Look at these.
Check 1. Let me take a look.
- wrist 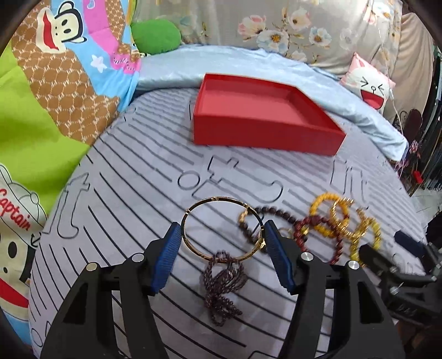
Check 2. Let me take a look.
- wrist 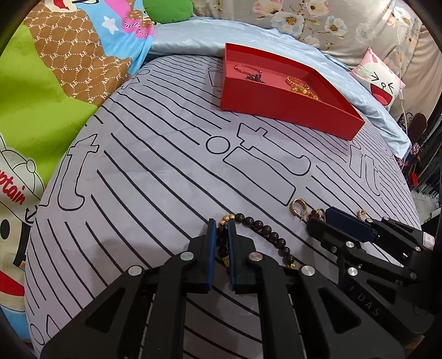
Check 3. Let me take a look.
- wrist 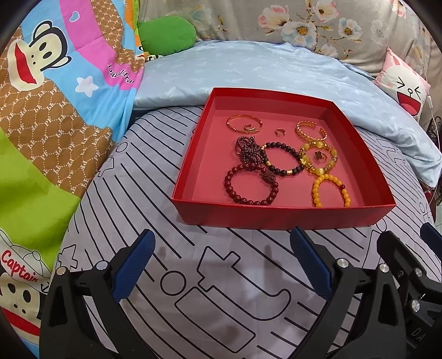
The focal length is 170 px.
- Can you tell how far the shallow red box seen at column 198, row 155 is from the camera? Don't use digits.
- twenty-one centimetres
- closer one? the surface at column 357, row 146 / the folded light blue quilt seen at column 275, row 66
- the surface at column 357, row 146
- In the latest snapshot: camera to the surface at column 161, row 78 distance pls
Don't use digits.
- thirty-six centimetres
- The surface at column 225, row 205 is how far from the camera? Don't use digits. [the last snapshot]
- thirteen centimetres
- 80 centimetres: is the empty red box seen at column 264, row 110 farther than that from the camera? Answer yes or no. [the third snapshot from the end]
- no
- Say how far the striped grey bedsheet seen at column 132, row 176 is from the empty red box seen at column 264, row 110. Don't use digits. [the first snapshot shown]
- twenty-nine centimetres
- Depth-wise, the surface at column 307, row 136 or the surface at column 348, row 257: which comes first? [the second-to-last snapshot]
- the surface at column 348, row 257
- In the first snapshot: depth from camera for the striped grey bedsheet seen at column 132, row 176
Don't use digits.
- eighteen centimetres
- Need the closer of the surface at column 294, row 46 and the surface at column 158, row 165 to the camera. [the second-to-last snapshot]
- the surface at column 158, row 165
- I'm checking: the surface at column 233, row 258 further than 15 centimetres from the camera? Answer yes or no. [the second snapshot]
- no
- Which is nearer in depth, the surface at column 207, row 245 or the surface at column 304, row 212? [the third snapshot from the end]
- the surface at column 207, row 245
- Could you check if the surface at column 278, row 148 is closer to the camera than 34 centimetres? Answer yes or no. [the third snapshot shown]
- yes
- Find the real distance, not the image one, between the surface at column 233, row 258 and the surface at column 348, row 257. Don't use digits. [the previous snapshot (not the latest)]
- eight centimetres
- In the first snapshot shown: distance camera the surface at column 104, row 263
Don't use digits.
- eleven centimetres
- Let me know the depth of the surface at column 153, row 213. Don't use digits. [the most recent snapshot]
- eighteen centimetres
